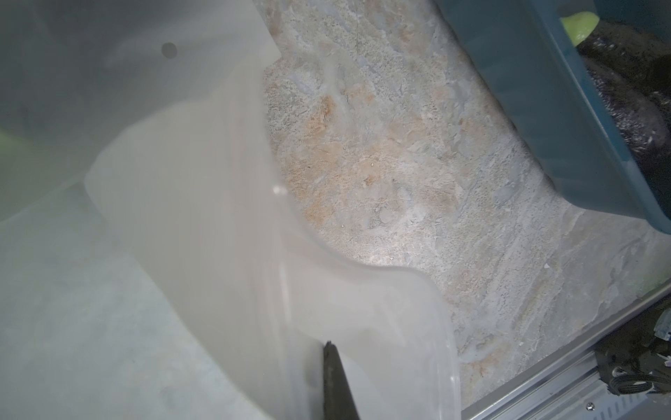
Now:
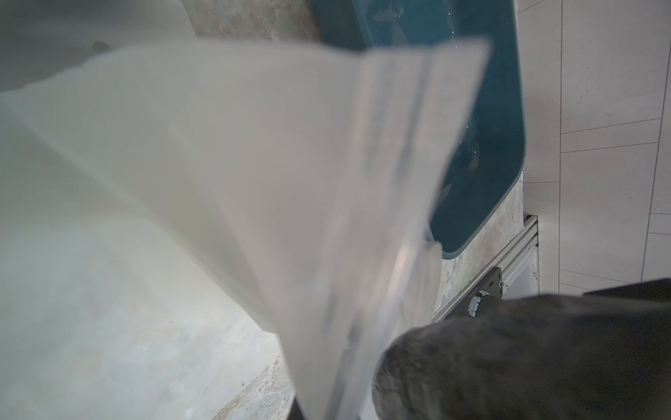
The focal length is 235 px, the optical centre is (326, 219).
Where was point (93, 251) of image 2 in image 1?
[172, 249]
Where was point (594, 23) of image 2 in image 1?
out of view
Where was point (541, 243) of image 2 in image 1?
out of view
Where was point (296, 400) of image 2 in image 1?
moved
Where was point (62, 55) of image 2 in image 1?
[125, 64]
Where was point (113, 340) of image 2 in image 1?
[197, 329]
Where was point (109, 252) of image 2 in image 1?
[185, 249]
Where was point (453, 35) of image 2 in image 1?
out of view
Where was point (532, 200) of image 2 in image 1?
out of view
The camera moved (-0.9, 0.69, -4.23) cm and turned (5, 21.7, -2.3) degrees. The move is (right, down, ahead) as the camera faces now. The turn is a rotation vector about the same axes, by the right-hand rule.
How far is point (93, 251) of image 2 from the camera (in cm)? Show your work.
Match in image 1: (172, 249)
Lens distortion: small
With the camera's turn undone = (172, 249) rotated by (-5, -21.7, 2.3) degrees = (-17, 278)
Shift in x = -17 - 93 = -110 px
Pixels from centre = -17 - 326 = -343 px
Depth = (focal length * move right - pixels from centre * move ahead) / shift = (235 * (-0.9) - (-343) * (-4.23)) / (-110) = (-211.5 - 1450.89) / (-110) = -1662.39 / (-110) = 15.1 cm
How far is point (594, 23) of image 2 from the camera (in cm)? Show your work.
Match in image 1: out of view, so can't triangulate
Depth by eye ≈ 40.3 cm
